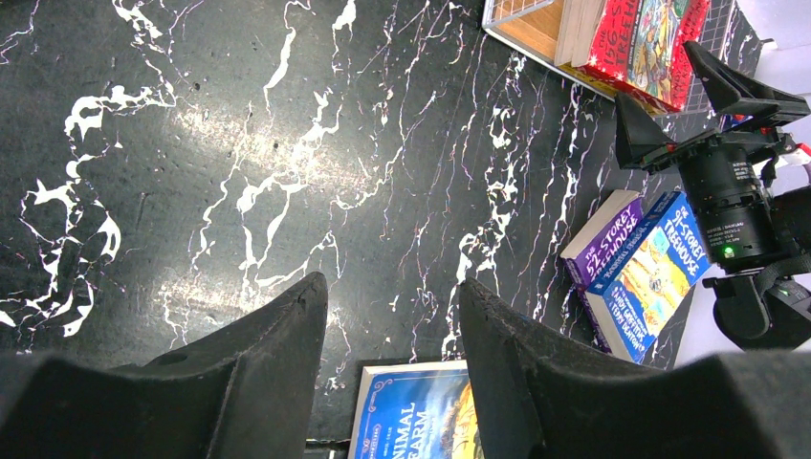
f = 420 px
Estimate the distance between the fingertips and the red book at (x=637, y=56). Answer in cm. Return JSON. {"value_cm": 43.7}
